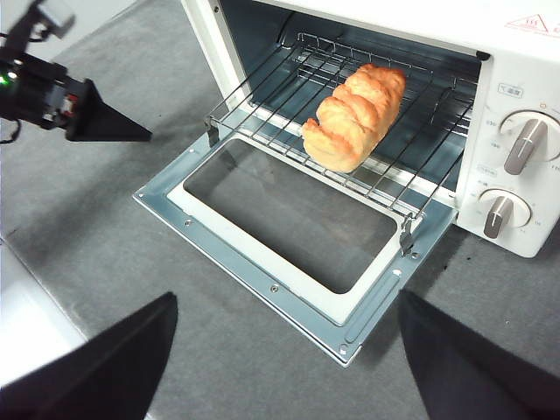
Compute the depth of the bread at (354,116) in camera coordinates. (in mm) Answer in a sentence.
Measured from the camera, the bread at (354,116) is 324 millimeters away.
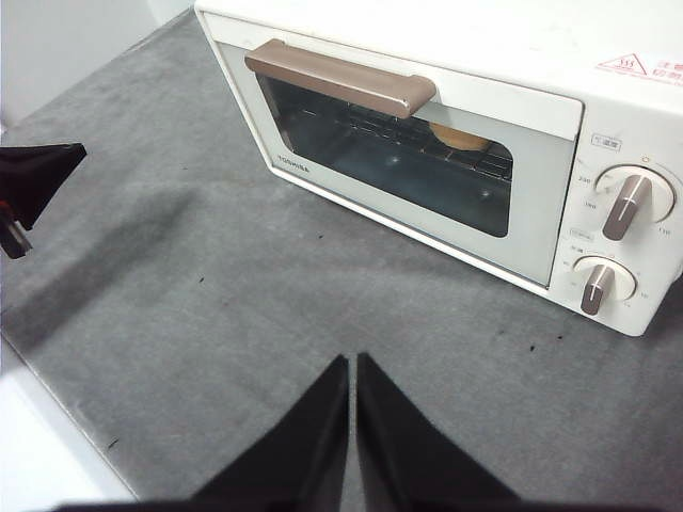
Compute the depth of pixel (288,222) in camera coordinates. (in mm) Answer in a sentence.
Measured from the camera, pixel (288,222) is 506 millimeters away.
